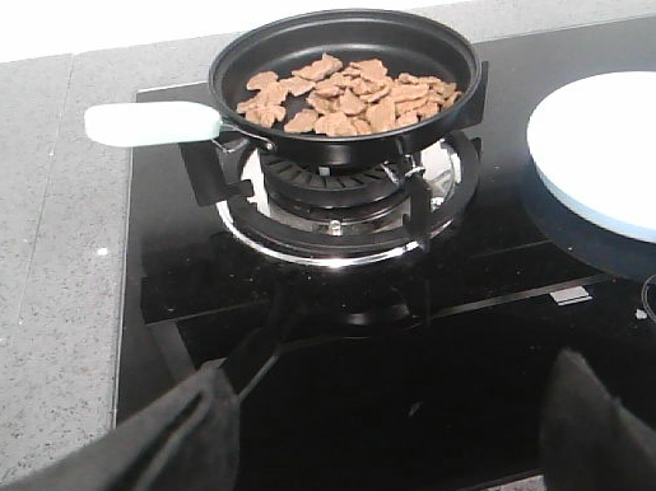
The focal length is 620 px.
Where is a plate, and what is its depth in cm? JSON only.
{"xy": [636, 149], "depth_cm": 45.6}
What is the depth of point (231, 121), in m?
0.35
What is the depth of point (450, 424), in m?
0.31
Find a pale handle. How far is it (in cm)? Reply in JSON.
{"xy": [143, 124], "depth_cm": 29.2}
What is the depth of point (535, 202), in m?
0.42
